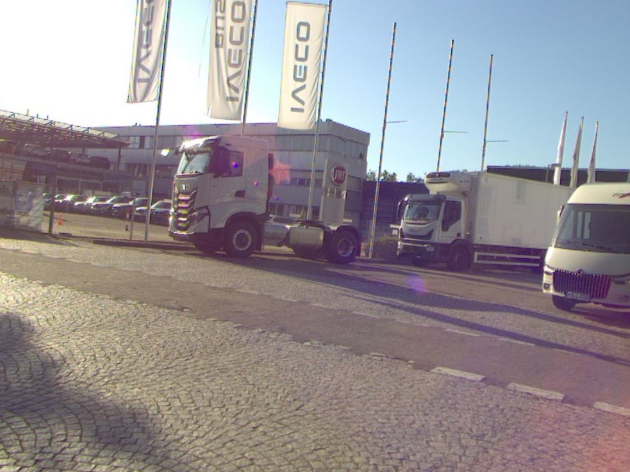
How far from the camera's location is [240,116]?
861 inches

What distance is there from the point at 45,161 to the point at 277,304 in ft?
213

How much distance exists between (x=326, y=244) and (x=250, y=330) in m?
13.0

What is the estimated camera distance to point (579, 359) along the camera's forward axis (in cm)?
763

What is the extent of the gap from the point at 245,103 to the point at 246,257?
574 cm

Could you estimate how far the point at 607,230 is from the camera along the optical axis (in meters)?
14.5

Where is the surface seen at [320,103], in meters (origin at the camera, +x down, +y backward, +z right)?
(-4.67, -23.19, 0.20)

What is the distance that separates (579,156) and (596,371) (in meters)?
29.9

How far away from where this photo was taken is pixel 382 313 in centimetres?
1001

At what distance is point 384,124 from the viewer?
2485 centimetres

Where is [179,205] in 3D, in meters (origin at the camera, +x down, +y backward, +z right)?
(-0.90, -19.01, -4.05)

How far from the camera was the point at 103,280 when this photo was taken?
10565 mm

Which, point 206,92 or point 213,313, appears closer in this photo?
point 213,313

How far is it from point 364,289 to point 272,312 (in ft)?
14.5

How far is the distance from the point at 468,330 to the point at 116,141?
7049 cm

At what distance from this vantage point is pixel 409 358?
264 inches

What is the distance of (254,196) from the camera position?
61.0 feet

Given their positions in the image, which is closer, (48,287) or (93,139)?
(48,287)

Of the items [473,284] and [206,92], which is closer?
[473,284]

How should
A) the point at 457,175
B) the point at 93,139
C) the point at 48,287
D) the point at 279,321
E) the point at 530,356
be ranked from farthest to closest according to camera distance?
the point at 93,139 → the point at 457,175 → the point at 48,287 → the point at 279,321 → the point at 530,356

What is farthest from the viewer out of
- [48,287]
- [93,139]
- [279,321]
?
[93,139]

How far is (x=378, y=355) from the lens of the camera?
22.1 feet

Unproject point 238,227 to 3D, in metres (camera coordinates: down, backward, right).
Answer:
(-0.25, -18.39, -2.22)
